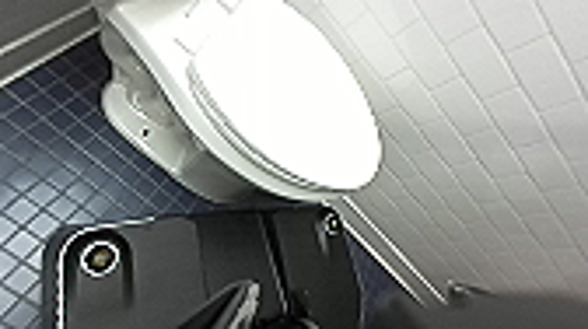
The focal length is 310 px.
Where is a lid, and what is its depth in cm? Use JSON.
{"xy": [278, 85], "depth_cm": 58.7}
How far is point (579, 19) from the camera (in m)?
0.523
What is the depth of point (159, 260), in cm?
56.8
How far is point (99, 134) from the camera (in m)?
0.819
